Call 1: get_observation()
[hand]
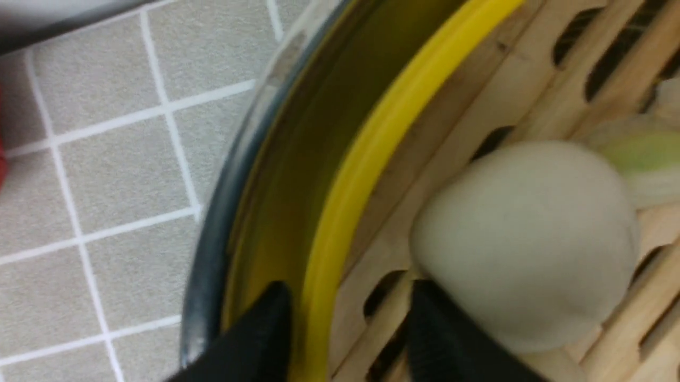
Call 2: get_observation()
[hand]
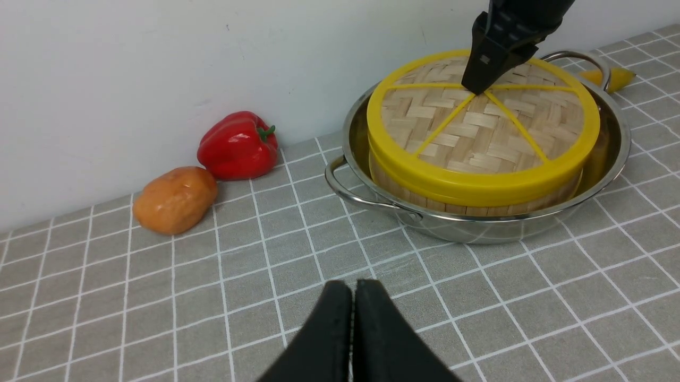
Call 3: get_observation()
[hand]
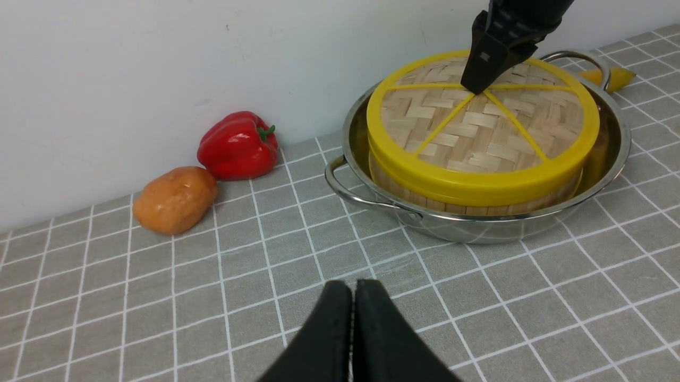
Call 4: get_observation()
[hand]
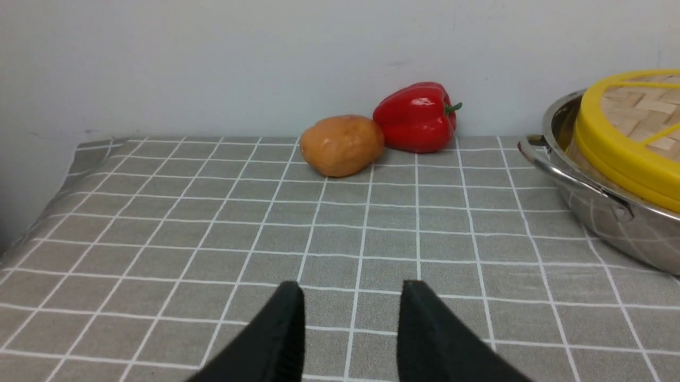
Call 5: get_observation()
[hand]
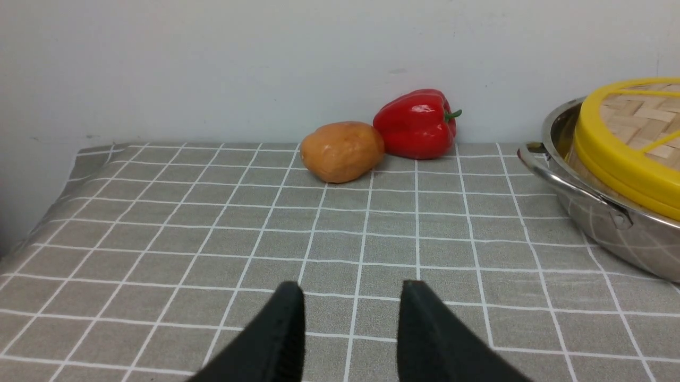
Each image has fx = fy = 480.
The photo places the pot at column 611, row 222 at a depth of 0.354m.
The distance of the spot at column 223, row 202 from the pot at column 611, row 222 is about 0.341m.
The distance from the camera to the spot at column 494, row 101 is 0.549m.
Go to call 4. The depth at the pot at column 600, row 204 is 0.357m.
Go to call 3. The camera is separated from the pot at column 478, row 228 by 0.416m.
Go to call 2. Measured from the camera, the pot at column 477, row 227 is 0.414m away.
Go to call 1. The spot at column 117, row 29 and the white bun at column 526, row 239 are 0.153m apart.
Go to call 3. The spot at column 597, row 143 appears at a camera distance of 0.463m.
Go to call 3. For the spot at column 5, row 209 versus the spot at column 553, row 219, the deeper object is the spot at column 5, row 209.
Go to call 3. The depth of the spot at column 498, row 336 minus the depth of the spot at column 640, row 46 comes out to -0.297m.
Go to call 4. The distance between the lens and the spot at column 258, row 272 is 0.383m.
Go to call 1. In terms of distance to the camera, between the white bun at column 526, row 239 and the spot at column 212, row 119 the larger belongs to the spot at column 212, row 119.
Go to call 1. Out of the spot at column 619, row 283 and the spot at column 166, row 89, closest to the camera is the spot at column 619, row 283.
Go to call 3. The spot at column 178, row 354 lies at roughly 0.416m from the camera.
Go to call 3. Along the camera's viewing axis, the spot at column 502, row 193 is 0.402m out.
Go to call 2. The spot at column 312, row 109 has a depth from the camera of 0.602m.
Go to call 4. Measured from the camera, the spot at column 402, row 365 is 0.111m away.
